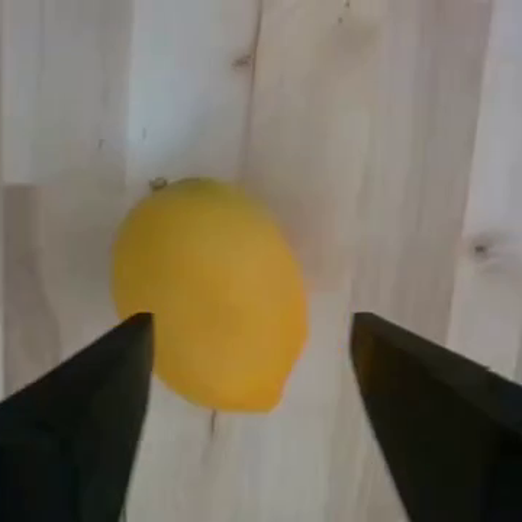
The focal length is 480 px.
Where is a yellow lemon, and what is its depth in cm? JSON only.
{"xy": [208, 273], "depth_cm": 13.3}
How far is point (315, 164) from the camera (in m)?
0.18
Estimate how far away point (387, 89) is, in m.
0.18
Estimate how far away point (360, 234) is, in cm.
18.7
